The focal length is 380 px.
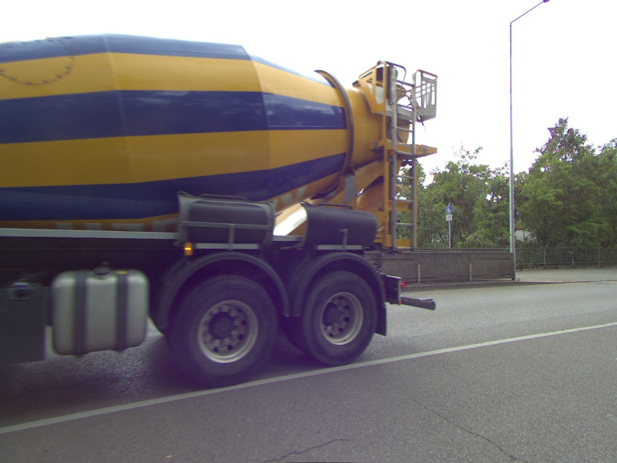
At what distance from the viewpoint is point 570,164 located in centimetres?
2584

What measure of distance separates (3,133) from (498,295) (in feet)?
32.6

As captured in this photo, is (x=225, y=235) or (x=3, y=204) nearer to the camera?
(x=3, y=204)

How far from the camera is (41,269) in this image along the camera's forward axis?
367 cm

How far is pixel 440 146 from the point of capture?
17.6 feet

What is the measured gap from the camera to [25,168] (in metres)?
3.40

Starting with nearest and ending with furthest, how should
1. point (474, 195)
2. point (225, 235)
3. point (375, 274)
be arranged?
point (225, 235) < point (375, 274) < point (474, 195)

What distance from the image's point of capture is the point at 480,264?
12.5 metres

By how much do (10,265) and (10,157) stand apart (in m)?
1.01

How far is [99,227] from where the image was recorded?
3472 mm

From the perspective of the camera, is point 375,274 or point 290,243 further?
point 375,274

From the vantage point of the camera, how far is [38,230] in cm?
328

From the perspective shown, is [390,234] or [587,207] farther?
[587,207]

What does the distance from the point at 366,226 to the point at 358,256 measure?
383mm

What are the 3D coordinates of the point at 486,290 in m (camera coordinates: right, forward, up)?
(4.87, 10.14, -1.55)

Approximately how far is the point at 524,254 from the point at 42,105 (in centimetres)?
2614

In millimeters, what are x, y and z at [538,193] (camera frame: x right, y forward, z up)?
(13933, 22438, 2216)

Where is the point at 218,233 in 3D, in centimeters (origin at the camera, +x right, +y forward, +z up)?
(-92, 394, -2)

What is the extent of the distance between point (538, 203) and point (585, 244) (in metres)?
3.76

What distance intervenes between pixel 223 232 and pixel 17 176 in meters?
2.04

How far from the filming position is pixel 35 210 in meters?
3.31

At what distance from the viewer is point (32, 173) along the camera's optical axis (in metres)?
3.42

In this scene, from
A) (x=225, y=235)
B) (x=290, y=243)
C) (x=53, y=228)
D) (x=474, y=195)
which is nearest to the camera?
(x=53, y=228)
